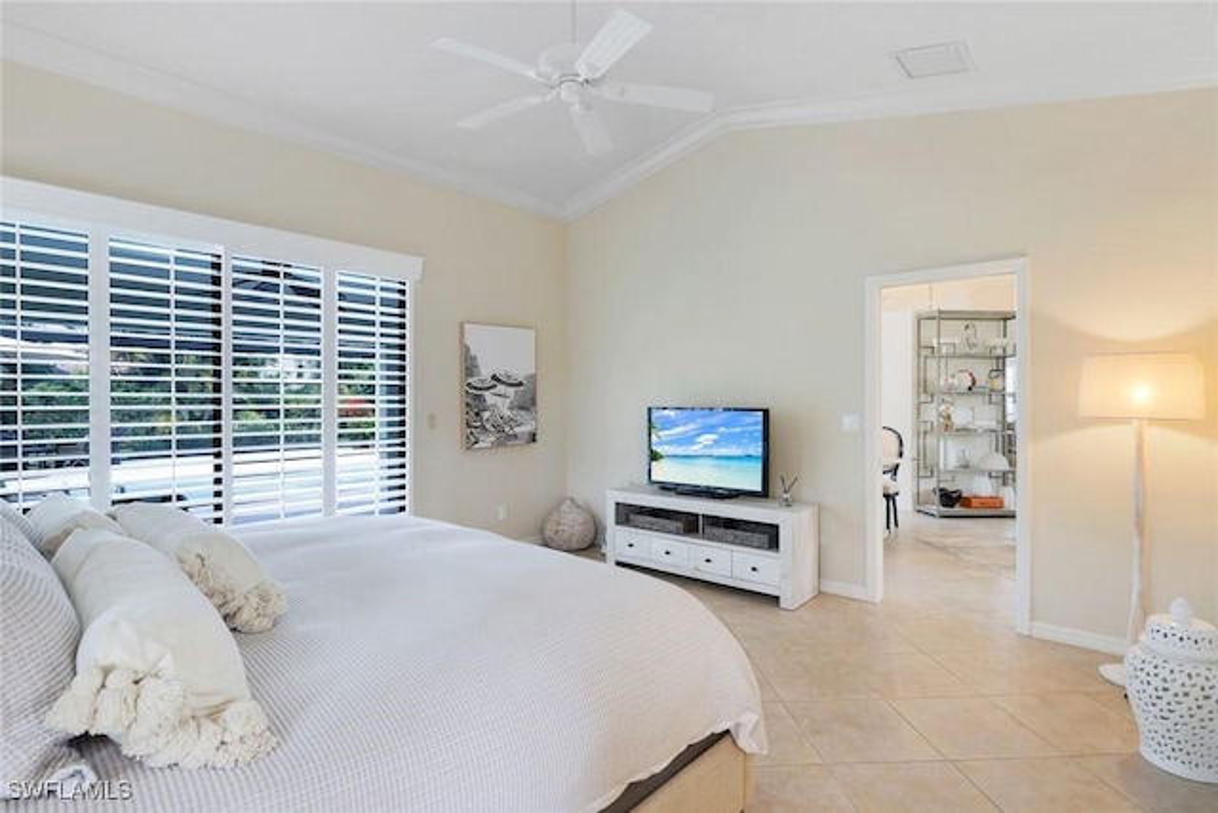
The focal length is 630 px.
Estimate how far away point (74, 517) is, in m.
1.661
